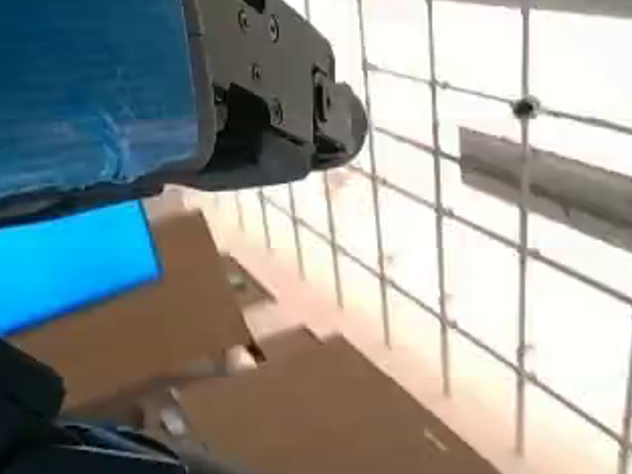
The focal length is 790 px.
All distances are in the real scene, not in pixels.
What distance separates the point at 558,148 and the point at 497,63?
431 millimetres

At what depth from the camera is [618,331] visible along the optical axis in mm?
2968

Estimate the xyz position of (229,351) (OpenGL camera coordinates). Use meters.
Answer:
(-0.404, -0.534, -3.632)

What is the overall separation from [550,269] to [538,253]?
0.081 meters

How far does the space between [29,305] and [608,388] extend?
2397 mm

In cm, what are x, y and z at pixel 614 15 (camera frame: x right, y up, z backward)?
(91.4, 67.9, -266.6)

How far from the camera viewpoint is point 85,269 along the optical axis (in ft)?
4.319

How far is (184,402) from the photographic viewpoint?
334.7 cm

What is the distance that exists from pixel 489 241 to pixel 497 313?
317 millimetres

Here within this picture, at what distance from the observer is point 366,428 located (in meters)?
3.121

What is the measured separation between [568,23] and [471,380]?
1607 mm

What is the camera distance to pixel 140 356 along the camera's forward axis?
11.296 ft

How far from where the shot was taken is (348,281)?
456.6 centimetres

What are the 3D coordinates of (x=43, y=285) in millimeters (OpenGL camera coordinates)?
(-457, -80, -1284)

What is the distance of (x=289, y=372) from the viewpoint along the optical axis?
138.46 inches

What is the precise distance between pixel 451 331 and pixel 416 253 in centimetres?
43.8

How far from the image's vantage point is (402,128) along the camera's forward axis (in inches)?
153.13

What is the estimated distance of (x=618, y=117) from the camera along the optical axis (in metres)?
2.787
